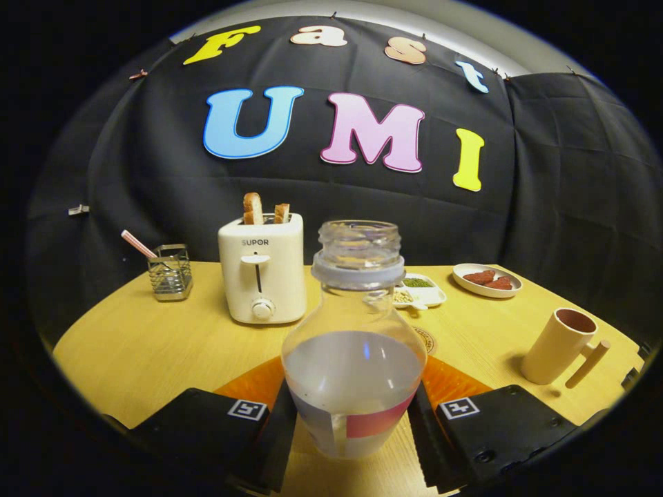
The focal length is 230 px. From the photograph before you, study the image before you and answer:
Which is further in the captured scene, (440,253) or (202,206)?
(440,253)

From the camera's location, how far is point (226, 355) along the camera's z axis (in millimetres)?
229

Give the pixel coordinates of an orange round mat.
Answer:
[455,383]

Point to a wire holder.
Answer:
(170, 273)

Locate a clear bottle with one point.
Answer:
(354, 345)

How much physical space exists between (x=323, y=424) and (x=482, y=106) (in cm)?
125.9

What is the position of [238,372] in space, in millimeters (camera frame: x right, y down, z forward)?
(-109, 155, 202)

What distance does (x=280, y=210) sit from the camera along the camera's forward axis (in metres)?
0.342

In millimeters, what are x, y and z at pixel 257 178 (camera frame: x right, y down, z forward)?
(-215, -231, 603)

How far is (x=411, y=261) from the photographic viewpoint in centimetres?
76.2

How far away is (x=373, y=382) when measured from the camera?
0.070 metres

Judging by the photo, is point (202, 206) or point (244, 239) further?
point (202, 206)

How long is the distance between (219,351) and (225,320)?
0.083 meters

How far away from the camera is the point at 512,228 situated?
83.7cm

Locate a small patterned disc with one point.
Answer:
(427, 341)

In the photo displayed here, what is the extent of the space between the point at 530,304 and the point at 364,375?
0.539 meters

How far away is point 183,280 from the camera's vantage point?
0.360 metres

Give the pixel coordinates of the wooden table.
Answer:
(137, 345)

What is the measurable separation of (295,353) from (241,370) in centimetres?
18.3

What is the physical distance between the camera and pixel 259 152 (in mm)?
584

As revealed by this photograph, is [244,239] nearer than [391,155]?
Yes

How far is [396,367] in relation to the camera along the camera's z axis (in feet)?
0.244

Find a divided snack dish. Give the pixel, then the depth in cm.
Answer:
(420,290), 42.1 cm
